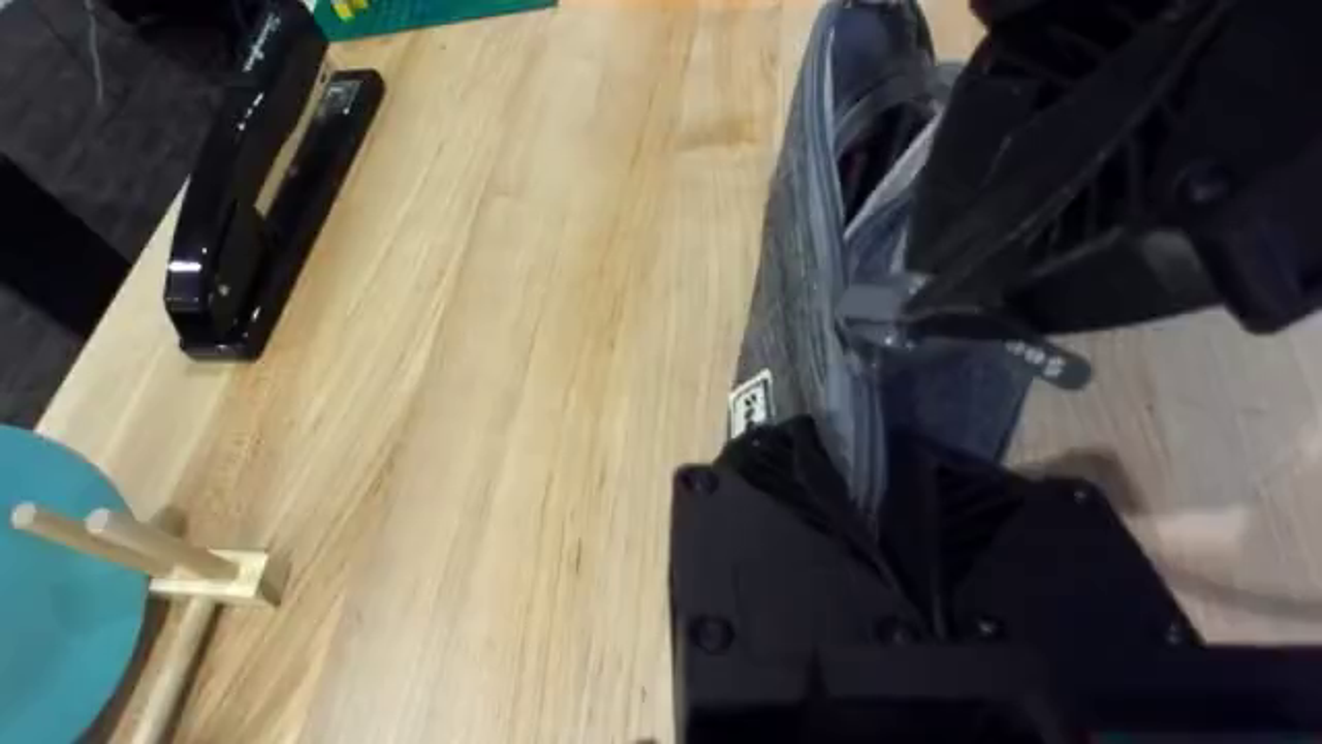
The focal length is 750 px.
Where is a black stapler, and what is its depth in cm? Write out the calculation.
Position in the image: (296, 112)
Edge pixels: (184, 350), (326, 42)
Apparent size = sqrt((326 - 184)^2 + (350 - 42)^2) = 339 px
True size ≈ 16.9 cm
Depth = focal length * true size / apparent size = 750 * 16.9 / 339 = 37.4 cm
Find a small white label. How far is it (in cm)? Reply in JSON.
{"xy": [750, 395], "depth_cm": 21.2}
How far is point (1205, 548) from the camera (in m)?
0.23
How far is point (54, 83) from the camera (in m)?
2.14
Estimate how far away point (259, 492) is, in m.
0.30
